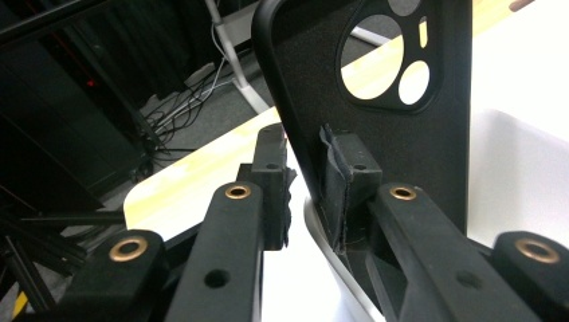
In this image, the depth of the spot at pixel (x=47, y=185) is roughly 1018 millimetres.
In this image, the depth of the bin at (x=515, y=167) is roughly 115 millimetres.
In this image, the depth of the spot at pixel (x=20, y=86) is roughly 946 millimetres.
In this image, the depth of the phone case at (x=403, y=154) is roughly 118 millimetres.
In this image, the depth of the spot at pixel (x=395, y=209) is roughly 70 millimetres.
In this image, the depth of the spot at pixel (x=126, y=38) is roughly 1606 millimetres.
